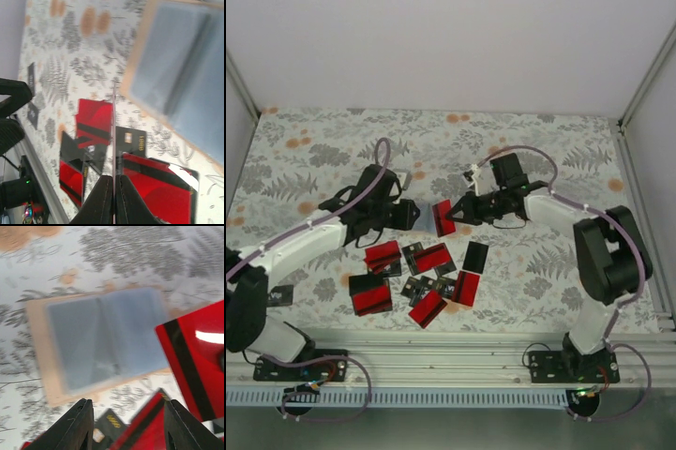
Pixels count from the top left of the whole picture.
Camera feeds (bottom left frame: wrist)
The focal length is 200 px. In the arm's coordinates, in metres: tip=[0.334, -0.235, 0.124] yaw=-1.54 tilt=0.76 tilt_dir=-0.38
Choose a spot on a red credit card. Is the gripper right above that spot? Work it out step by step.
Red credit card: pixel (207, 360)
Going straight down, the gripper lands at: (89, 398)
Offset right in the image ≈ 0.068 m
Offset up in the image ≈ 0.028 m
Image right, in the arm's axes = (cos(yaw), sin(yaw)) = (cos(-1.54), sin(-1.54)) = (0.031, -1.000)
Image up, in the arm's axes = (-sin(yaw), cos(yaw)) = (1.000, 0.031)
Move = offset right * image right + offset up * image up = 0.068 * (0.031, -1.000) + 0.028 * (1.000, 0.031) = (0.030, -0.067) m
Target = tip + move = (0.334, -0.235) + (0.030, -0.067) = (0.364, -0.302) m
Distance to move = sqrt(0.030^2 + (-0.067)^2) = 0.073 m
Lined up (within 0.02 m)? 0.073 >= 0.02, so no
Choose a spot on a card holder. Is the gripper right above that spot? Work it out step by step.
Card holder: pixel (100, 343)
Going straight down, the gripper lands at: (89, 398)
Offset right in the image ≈ 0.010 m
Offset up in the image ≈ 0.057 m
Image right, in the arm's axes = (cos(yaw), sin(yaw)) = (cos(-1.54), sin(-1.54)) = (0.031, -1.000)
Image up, in the arm's axes = (-sin(yaw), cos(yaw)) = (1.000, 0.031)
Move = offset right * image right + offset up * image up = 0.010 * (0.031, -1.000) + 0.057 * (1.000, 0.031) = (0.057, -0.008) m
Target = tip + move = (0.334, -0.235) + (0.057, -0.008) = (0.391, -0.243) m
Distance to move = sqrt(0.057^2 + (-0.008)^2) = 0.058 m
Lined up (within 0.02 m)? 0.058 >= 0.02, so no
